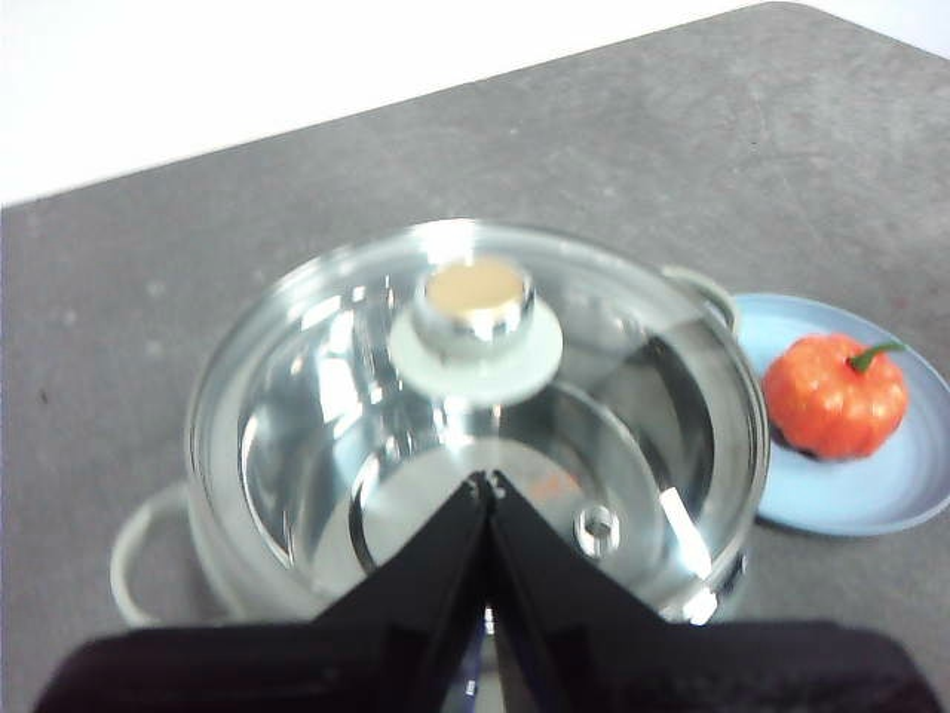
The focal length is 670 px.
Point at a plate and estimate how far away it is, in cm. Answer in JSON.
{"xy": [892, 490], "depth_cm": 40.9}
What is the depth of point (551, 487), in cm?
40.0
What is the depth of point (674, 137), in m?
0.72
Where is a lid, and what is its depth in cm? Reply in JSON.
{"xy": [443, 349], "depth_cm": 25.4}
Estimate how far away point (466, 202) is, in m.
0.64
